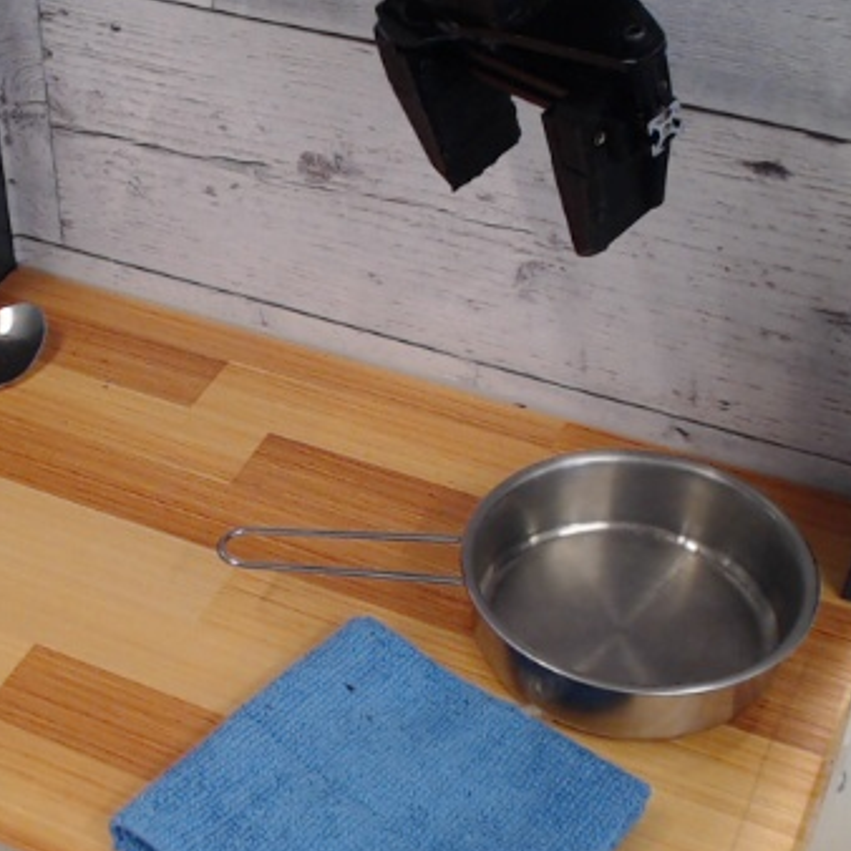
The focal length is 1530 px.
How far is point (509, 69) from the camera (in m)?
0.389
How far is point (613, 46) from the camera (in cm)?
35.1
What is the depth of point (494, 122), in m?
0.439
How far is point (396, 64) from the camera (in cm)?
41.5
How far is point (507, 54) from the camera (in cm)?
39.2
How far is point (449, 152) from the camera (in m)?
0.434
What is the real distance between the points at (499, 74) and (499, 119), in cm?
4.5
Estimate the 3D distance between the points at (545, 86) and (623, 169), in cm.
3.1
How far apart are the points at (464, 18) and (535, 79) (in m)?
0.024
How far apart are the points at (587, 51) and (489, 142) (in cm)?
8.9
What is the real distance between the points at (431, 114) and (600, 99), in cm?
6.9
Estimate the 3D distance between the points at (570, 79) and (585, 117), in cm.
2.0
